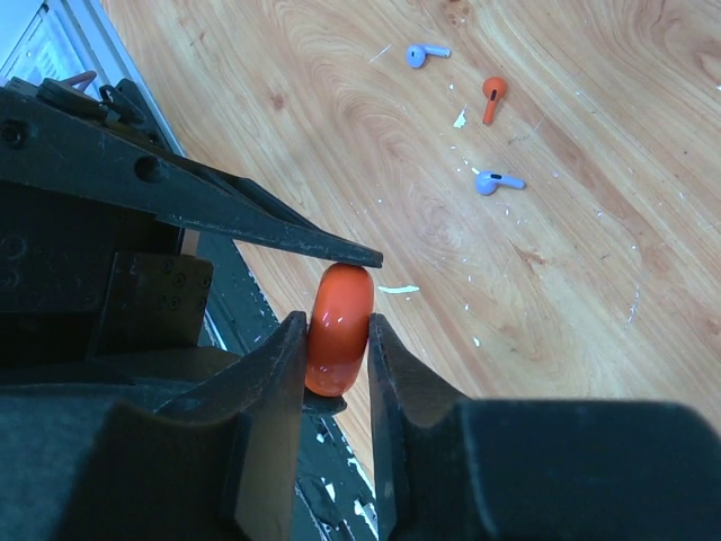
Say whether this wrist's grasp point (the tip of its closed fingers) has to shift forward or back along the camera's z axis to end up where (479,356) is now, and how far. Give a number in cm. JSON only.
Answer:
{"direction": "forward", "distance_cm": 17.0}

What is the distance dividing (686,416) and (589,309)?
28.7 cm

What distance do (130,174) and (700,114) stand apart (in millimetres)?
319

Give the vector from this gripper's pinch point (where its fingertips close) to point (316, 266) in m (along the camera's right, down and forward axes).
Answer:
(-0.029, -0.021, 0.232)

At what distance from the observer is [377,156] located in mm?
360

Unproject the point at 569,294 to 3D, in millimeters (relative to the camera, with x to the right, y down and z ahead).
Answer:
(144, 18, 295)

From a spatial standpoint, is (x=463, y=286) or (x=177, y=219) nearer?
(x=177, y=219)

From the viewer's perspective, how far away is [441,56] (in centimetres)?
34.0

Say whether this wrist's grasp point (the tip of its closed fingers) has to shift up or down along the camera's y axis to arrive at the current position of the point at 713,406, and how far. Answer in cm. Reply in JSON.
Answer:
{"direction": "down", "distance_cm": 6.3}

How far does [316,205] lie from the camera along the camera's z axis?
38.4cm

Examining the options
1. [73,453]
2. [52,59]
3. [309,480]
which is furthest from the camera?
[52,59]

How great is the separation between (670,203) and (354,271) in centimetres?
23.5

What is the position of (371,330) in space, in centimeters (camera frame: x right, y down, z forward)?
(0.4, 1.9, 13.0)

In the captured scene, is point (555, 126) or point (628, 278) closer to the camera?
point (628, 278)

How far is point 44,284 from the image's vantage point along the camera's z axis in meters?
0.132

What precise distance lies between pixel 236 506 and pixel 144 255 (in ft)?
0.404

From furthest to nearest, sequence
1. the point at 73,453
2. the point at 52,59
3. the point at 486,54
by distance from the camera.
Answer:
1. the point at 52,59
2. the point at 486,54
3. the point at 73,453

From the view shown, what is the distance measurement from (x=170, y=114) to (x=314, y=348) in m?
0.422

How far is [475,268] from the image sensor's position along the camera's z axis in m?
0.323

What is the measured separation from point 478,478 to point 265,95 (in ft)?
1.412

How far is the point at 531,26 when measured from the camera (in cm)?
31.2

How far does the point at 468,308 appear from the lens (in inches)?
12.75

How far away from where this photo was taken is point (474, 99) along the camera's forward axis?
0.328 metres

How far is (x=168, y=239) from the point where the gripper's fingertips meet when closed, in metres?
0.086

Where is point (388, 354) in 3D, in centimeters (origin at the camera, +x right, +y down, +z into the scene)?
(0.7, 2.1, 10.5)

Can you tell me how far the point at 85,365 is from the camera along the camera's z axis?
0.460 ft
